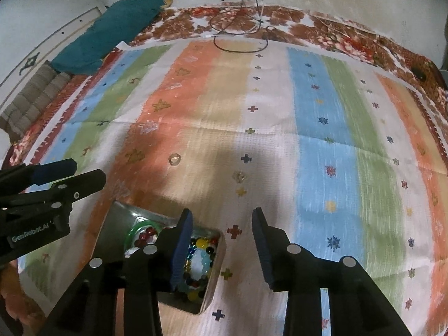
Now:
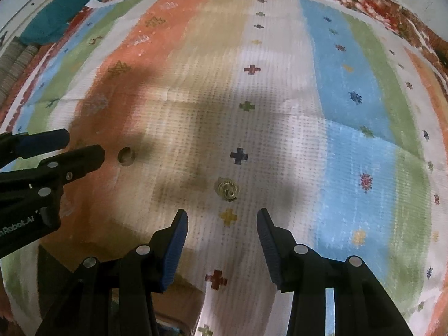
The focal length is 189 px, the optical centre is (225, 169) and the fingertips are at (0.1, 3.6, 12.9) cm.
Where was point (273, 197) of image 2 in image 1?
[268, 179]
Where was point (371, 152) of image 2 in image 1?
[333, 151]
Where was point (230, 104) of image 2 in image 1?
[240, 130]
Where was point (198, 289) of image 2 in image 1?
[223, 236]
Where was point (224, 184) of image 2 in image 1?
[238, 174]
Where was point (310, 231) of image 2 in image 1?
[293, 199]
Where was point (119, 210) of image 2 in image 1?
[169, 191]
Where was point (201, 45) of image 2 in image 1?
[219, 92]
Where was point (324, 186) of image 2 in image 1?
[299, 171]
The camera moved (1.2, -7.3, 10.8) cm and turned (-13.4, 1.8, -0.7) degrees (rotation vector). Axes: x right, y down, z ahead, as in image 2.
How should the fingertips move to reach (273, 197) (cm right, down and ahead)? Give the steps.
Match in image 1: (268, 179)
Lens distortion: small
Corrected for the turn = (268, 179) rotated by (13.4, -1.8, 0.7) degrees = (263, 135)
Shift in y = 135 - 197 = -62 px
Pixels from centre = 135 - 169 = -34 px
Depth = (focal length · move down - pixels from centre · move ahead) / shift = (189 · (-7.3) - (-34) · 10.8) / (-62) = (-1379.7 - (-367.2)) / (-62) = -1012.5 / (-62) = 16.3 cm
Right of the camera ≈ 4.3 cm
Down from the camera ≈ 2.5 cm
From the fingertips = (right, down, depth) - fingertips = (4.3, 2.5, 16.3) - (0.1, 3.6, 12.9) = (4.2, -1.1, 3.4) cm
Between the fingers? no
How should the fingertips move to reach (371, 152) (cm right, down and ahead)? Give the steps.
Match in image 1: (333, 151)
Lens distortion: significant, but it mostly cancels in the depth
Corrected for the turn = (333, 151) rotated by (13.4, -1.8, 0.7) degrees = (331, 107)
Shift in y = 107 - 152 = -45 px
Pixels from centre = 107 - 169 = -62 px
Depth = (focal length · move down - pixels from centre · move ahead) / shift = (189 · (-7.3) - (-62) · 10.8) / (-45) = (-1379.7 - (-669.6)) / (-45) = -710.1 / (-45) = 15.8 cm
Right of the camera ≈ 15.8 cm
Down from the camera ≈ -1.9 cm
From the fingertips = (right, down, depth) - fingertips = (15.8, -1.9, 15.8) - (0.1, 3.6, 12.9) = (15.7, -5.5, 2.9) cm
Between the fingers? no
